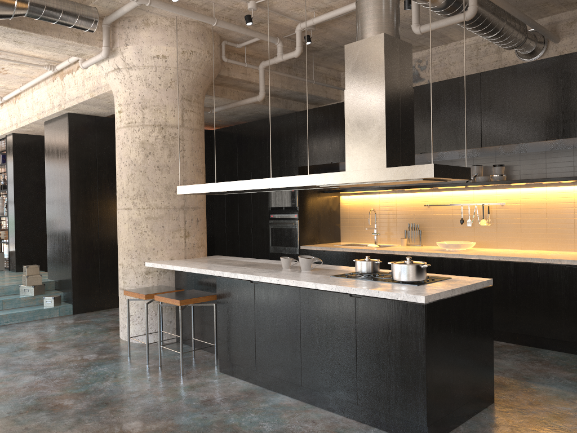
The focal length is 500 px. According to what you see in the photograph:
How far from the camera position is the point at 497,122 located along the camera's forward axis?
18.1 ft

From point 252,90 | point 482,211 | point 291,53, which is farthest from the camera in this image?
point 252,90

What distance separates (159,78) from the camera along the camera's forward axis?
18.7 feet

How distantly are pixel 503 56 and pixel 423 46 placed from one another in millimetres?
1127

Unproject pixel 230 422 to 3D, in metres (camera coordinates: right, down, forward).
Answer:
(-0.42, 1.47, 3.57)

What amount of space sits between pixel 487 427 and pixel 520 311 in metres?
2.33

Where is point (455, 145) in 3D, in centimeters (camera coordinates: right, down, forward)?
(196, -83, 587)

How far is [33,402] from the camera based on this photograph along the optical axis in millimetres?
4010

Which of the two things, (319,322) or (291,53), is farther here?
(291,53)

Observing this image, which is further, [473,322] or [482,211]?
[482,211]

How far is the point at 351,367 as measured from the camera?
354cm

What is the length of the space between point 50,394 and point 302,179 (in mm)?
2756

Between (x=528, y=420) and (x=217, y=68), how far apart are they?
495cm

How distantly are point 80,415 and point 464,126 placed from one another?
15.9 ft

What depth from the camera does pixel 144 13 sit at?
540cm

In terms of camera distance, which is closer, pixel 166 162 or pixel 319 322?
pixel 319 322

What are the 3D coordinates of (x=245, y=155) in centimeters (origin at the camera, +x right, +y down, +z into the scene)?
(-73, -105, 859)

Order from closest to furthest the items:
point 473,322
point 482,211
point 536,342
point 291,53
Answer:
point 473,322, point 536,342, point 291,53, point 482,211

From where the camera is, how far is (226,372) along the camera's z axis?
15.1 ft

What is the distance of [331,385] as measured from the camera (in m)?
3.68

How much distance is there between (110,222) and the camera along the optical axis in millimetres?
7887

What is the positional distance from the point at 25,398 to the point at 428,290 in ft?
10.9

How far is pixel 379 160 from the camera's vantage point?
368cm
